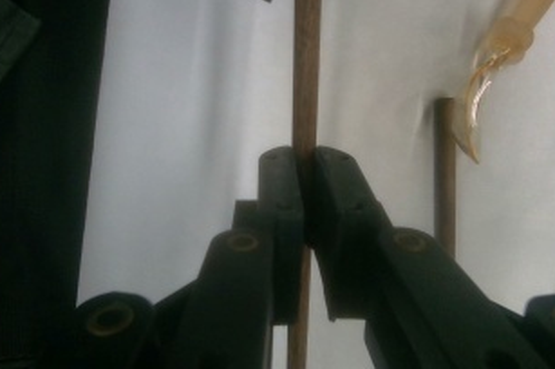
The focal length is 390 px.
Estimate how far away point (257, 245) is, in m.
0.063
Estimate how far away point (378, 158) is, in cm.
16.6
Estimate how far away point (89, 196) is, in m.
0.146
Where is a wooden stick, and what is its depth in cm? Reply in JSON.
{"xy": [308, 94], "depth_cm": 8.5}
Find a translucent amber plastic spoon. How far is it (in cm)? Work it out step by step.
Location: (496, 49)
Endpoints: (493, 24), (530, 44)
Span in the image = √((530 − 493)² + (44 − 24)²) = 42 px
Physical span ≈ 1.6 cm
Distance from the camera = focal length × physical span ÷ span in the image = 390 × 1.6 ÷ 42 = 14.9 cm
